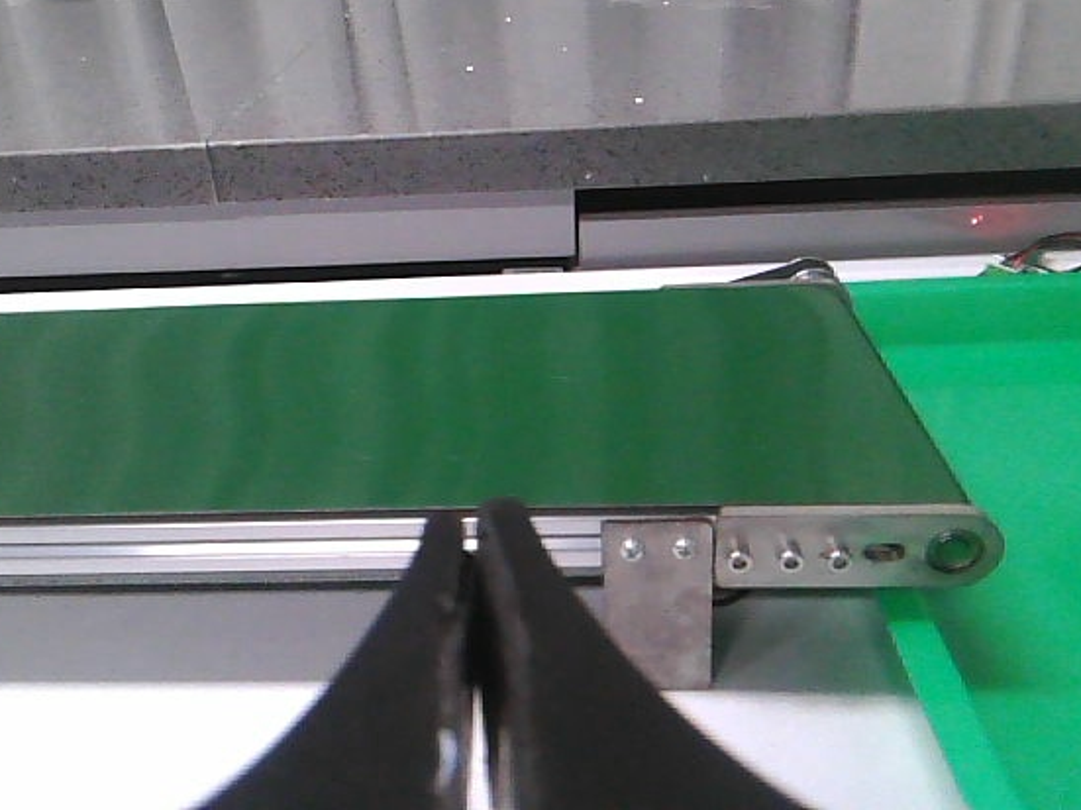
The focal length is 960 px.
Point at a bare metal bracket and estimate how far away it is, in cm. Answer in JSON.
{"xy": [658, 559], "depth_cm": 29.7}
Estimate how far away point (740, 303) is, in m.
0.41
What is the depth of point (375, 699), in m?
0.07
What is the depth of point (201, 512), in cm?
31.0
